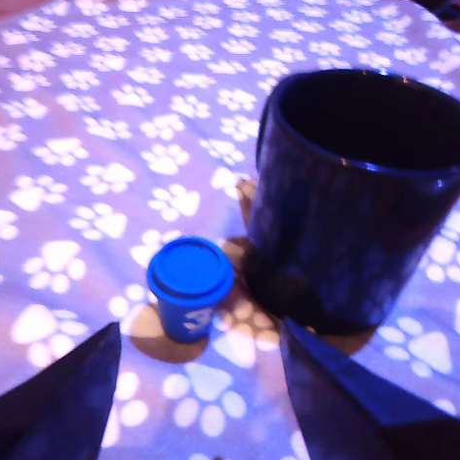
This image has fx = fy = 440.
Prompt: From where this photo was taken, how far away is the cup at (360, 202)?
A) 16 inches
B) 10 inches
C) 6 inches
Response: C

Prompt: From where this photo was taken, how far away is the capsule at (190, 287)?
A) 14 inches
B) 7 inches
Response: B

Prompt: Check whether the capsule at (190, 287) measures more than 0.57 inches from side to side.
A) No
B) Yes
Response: B

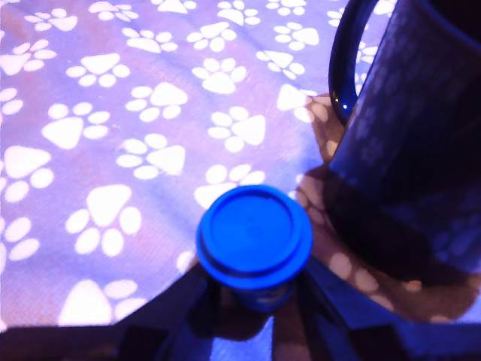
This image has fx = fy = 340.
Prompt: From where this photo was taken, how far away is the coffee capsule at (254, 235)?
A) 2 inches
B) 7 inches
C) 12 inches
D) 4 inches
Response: D

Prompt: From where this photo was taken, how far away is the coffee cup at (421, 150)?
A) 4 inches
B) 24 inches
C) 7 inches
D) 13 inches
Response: A

